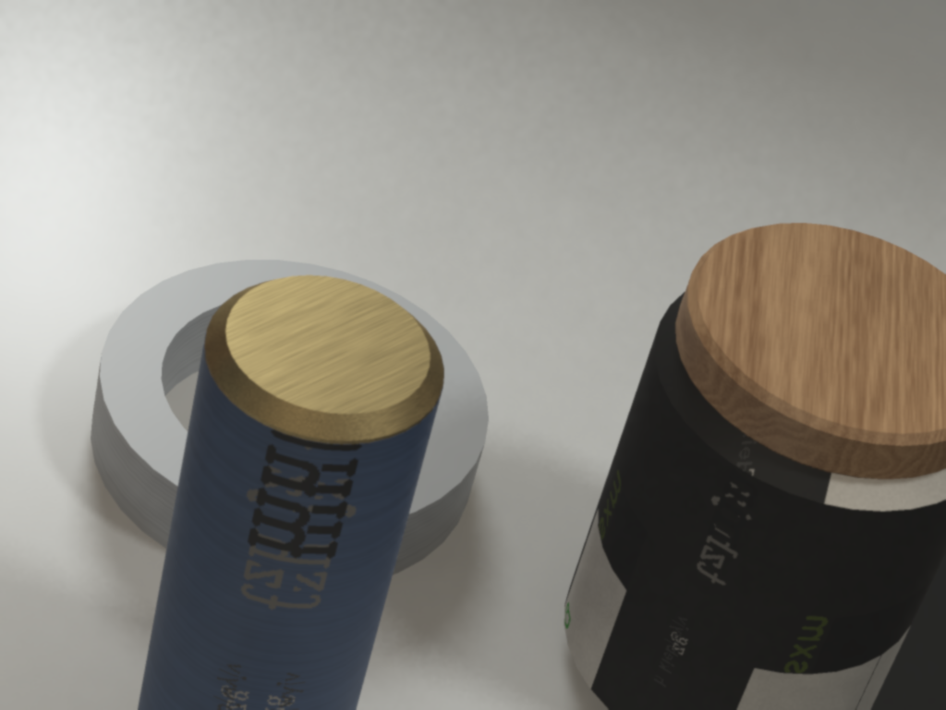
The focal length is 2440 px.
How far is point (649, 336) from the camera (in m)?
0.77
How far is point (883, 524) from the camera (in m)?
0.58
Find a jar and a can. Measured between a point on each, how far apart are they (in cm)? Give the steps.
Jar: pixel (772, 483), depth ≈ 57.1 cm
Can: pixel (291, 497), depth ≈ 52.3 cm
Offset in the image plane ≈ 10.9 cm
Depth offset = 57.1 - 52.3 = 4.8 cm
Distance = √(offset in the image plane² + depth offset²) = √(10.9² + 4.8²) = 11.9 cm
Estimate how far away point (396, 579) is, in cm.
66.7
